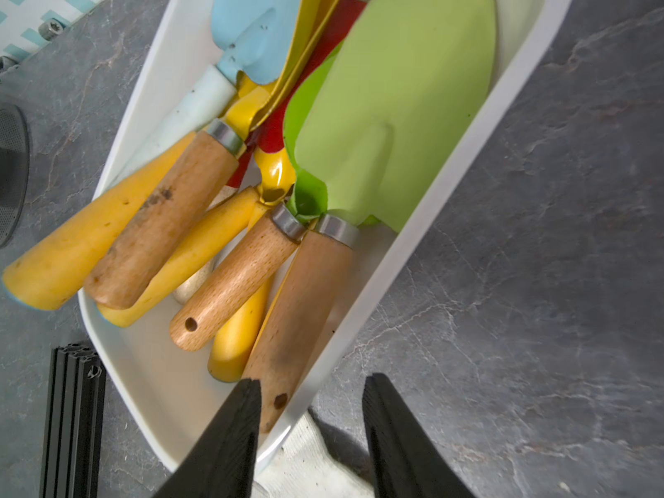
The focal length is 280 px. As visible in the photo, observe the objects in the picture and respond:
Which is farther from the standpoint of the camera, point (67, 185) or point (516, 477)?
point (67, 185)

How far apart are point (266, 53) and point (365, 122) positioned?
61mm

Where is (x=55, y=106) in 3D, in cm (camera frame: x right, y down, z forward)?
(-34.0, -16.3, 31.1)

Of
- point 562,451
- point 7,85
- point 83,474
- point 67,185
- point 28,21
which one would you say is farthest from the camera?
point 7,85

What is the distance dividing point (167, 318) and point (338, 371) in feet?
0.360

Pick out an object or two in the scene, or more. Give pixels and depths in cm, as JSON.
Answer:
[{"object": "green-bladed shovel", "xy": [393, 107], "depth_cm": 11.8}, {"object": "wooden handle", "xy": [298, 301], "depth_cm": 11.7}]

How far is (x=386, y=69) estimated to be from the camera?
0.378ft

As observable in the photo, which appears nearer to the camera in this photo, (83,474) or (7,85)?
(83,474)

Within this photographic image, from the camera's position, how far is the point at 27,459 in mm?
303

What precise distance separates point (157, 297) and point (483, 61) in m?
0.181

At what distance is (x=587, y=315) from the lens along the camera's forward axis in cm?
12.7

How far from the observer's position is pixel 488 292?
14.0cm

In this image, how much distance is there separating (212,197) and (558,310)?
0.160m

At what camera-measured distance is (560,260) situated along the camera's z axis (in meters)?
0.130

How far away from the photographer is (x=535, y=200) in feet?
0.439

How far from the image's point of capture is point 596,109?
0.127m

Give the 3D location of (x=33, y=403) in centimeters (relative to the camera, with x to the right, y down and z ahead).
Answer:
(-34.8, 16.8, 30.2)

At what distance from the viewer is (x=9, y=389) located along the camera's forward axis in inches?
12.87
